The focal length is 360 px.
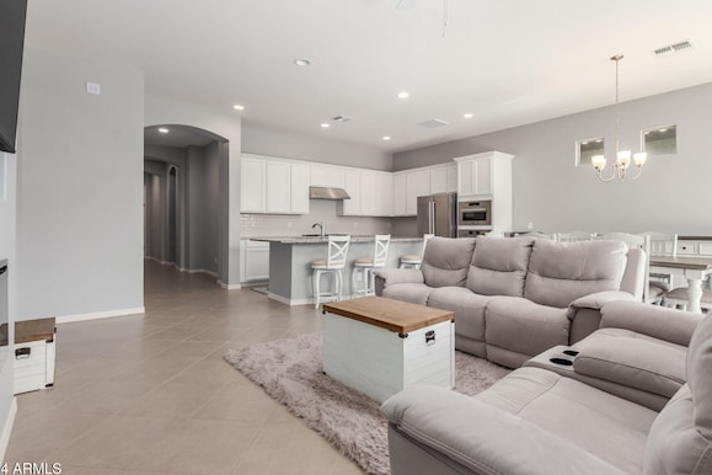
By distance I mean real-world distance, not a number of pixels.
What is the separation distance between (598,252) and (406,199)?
5821 mm

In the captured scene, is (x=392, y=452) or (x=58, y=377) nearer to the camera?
(x=392, y=452)

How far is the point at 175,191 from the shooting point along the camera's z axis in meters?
9.18

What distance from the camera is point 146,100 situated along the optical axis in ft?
17.0

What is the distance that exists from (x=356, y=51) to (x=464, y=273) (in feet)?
8.47

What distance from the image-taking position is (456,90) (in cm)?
487

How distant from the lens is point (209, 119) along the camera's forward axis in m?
5.84

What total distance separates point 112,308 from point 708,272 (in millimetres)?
6137

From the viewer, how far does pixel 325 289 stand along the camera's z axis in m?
5.22

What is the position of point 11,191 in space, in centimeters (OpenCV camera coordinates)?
(-186, -25, 201)

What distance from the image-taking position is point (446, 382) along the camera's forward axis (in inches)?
89.8

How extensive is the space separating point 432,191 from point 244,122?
405cm

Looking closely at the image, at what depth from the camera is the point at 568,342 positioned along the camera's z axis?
2.28 metres

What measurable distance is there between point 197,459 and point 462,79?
4.63m

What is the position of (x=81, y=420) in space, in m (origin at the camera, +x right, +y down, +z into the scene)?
(-1.51, 1.00, 2.06)

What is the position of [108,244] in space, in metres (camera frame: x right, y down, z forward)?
(-2.84, 0.07, 4.24)

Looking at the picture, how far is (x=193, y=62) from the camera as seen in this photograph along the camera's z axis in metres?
4.09

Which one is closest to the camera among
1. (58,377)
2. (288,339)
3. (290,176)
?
(58,377)

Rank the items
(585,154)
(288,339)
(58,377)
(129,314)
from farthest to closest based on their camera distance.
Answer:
(585,154) → (129,314) → (288,339) → (58,377)

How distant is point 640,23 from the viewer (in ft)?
10.4

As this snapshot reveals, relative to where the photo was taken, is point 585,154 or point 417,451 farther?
point 585,154

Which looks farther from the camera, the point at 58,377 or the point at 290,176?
the point at 290,176

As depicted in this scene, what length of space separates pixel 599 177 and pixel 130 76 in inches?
264
